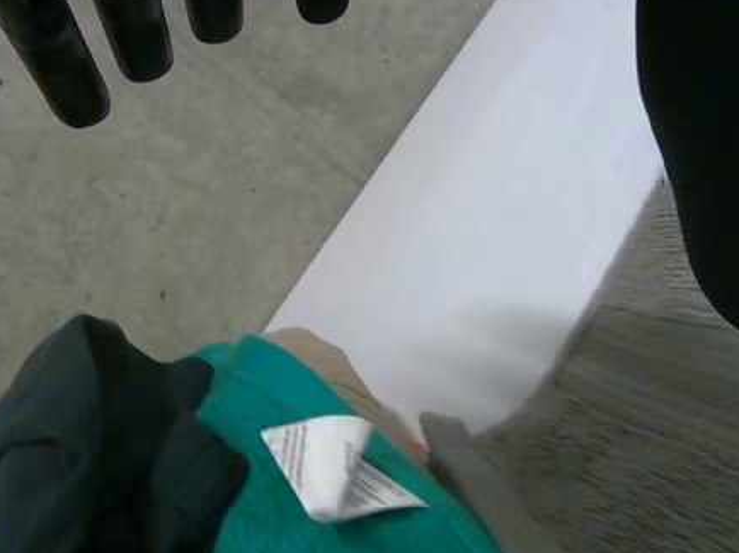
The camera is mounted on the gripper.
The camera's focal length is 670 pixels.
Which is nearest the camera out of the spot at pixel (x=353, y=315) and the spot at pixel (x=641, y=416)?
the spot at pixel (x=641, y=416)
If I'm looking through this camera, how far away is the spot at pixel (x=509, y=104), in cm?
~47.5cm
Guess how far the spot at pixel (x=658, y=290) is from the lens. [cm]
~24.8cm
distance from camera to the spot at pixel (x=244, y=531), in cm?
~21.5cm
How far away from the viewer does the spot at pixel (x=111, y=504) sit, in cm?
~24.0cm
From this vantage point, how far off is the spot at pixel (x=729, y=436), in cm?
~19.5cm
